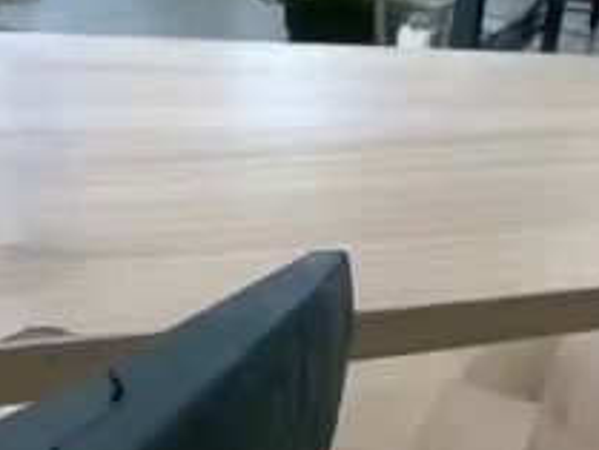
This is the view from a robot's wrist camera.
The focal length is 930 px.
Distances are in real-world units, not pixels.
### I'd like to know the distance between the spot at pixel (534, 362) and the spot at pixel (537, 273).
~199 mm.

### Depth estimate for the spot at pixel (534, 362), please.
~411 mm.

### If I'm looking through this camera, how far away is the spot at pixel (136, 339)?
~194 mm.

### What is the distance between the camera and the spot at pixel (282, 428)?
~90 mm.

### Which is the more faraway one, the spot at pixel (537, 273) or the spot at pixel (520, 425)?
The spot at pixel (520, 425).

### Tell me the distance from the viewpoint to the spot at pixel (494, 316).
~215 mm.

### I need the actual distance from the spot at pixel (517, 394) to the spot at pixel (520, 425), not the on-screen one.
~22 mm.

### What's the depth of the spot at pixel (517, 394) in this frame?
~392 mm.

